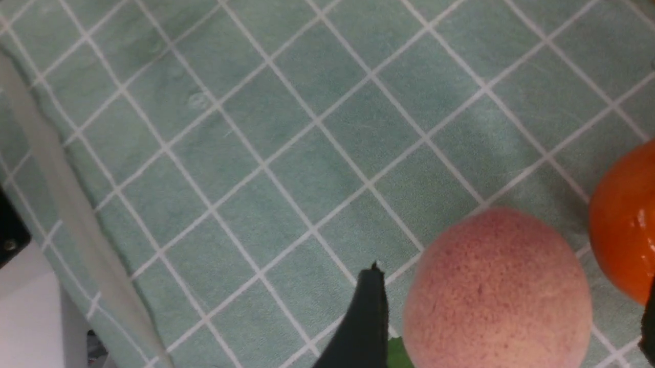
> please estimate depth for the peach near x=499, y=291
7.1 in
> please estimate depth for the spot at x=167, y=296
11.2 in
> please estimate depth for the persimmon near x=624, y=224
7.6 in
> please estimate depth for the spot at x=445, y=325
7.2 in
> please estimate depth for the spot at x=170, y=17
11.9 in
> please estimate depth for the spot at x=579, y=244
9.4 in
